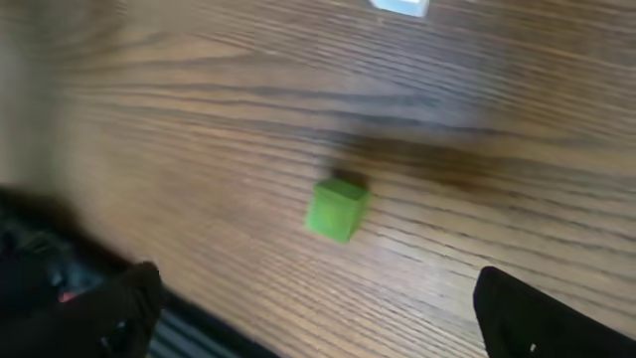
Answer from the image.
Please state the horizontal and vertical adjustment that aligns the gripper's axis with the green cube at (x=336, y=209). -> Right: 0.4 in, down: 0.8 in.
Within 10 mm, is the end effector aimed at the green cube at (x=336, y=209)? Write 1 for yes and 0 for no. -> 0
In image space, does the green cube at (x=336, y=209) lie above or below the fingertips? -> Above.
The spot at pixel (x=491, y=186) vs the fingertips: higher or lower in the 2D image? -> Higher.
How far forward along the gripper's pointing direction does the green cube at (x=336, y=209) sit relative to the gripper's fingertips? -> 2.9 in.
